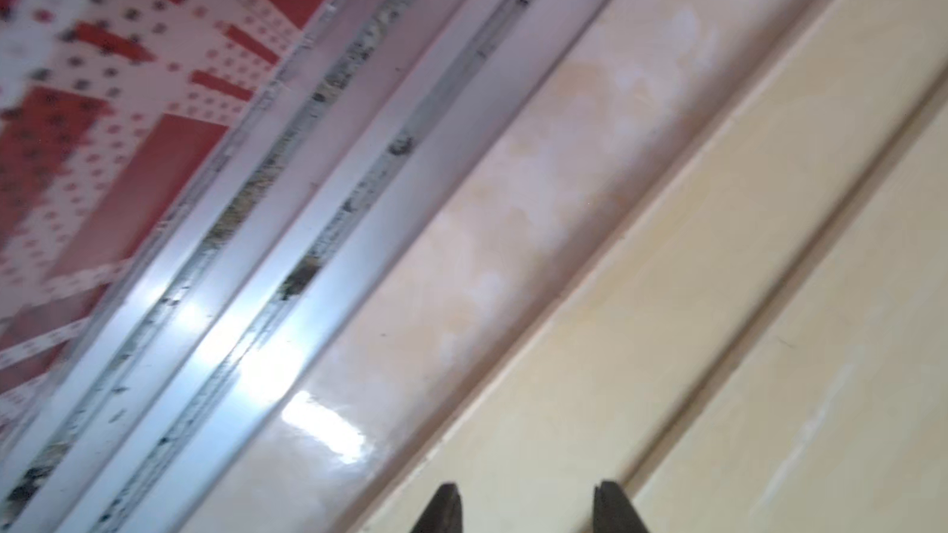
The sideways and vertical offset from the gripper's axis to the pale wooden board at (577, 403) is 21 mm to the right and 28 mm down.
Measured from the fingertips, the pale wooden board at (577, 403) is 71 mm away.
